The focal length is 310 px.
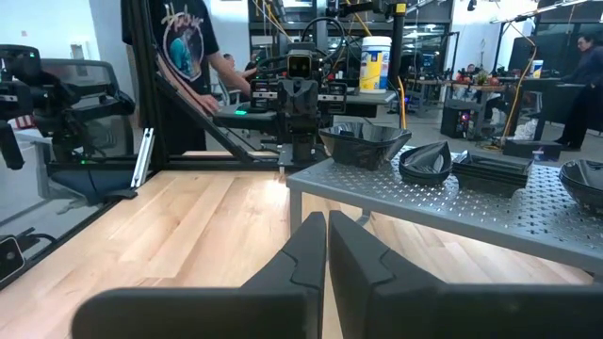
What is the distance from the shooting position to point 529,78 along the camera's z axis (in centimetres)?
378.5

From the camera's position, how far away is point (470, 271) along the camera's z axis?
394 mm

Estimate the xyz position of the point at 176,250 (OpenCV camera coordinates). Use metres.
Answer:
(-0.174, 0.112, 0.434)

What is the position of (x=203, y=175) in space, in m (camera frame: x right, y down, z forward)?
(-0.224, 0.010, 0.721)

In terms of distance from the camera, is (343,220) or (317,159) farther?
(317,159)

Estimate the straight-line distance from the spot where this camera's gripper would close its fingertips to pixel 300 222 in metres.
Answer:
0.23

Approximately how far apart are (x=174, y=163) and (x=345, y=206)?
44.9 centimetres

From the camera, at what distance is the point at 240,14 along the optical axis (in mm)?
4758

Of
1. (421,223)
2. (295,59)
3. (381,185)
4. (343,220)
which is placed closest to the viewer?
(343,220)

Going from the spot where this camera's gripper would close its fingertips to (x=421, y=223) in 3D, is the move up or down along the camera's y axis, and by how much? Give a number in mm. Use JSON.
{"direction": "down", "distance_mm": 26}

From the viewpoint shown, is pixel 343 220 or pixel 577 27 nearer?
pixel 343 220

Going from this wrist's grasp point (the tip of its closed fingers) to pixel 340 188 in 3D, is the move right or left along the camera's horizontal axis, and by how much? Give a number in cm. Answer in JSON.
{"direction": "right", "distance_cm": 3.0}

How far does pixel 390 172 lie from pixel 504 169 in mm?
105

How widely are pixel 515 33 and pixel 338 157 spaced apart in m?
5.34

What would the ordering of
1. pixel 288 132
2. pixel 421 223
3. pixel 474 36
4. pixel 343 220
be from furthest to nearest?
pixel 474 36, pixel 288 132, pixel 421 223, pixel 343 220

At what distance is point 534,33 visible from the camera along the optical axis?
13.386ft

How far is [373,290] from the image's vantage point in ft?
0.20

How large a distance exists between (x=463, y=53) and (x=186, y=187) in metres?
5.41

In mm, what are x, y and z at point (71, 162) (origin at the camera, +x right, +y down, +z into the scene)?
(-577, -22, 768)

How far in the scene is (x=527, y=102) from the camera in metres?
3.91

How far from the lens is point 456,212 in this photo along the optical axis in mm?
254

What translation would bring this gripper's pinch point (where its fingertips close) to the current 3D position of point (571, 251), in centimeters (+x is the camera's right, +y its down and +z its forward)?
(17.3, 3.6, 9.4)

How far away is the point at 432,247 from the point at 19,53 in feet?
2.78

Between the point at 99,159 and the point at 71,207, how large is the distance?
1.006ft

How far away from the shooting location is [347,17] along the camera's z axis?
4.304 feet

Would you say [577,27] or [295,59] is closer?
[295,59]

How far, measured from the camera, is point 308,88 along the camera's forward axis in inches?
21.72
